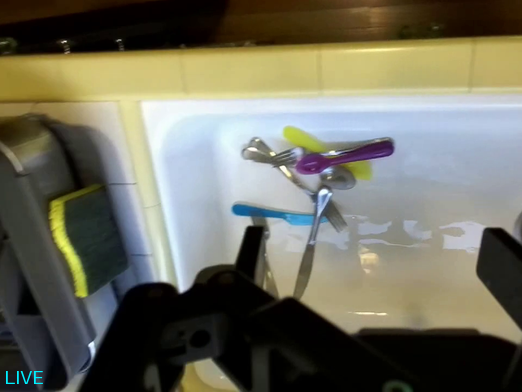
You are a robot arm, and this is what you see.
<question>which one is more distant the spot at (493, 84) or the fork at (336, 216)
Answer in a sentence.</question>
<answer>The fork at (336, 216) is the farther one.</answer>
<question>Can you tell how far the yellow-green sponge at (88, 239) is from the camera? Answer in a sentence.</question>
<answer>I'd say 48.8 cm.</answer>
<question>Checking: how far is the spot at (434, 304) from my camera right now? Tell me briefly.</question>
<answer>Roughly 70.3 cm from the viewpoint.</answer>
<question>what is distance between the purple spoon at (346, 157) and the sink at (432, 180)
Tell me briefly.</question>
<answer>Best guess: 14.3 cm.</answer>
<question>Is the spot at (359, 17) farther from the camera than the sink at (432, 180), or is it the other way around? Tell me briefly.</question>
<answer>Probably the spot at (359, 17).</answer>
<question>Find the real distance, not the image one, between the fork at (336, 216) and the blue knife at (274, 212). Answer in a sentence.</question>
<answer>I'd say 10.7 cm.</answer>
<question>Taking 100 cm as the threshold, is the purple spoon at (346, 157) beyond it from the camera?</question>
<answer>nope</answer>
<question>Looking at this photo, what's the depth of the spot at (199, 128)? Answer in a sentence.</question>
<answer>That's 62.3 cm.</answer>
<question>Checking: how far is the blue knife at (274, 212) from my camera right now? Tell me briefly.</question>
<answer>70.2 cm from the camera.</answer>
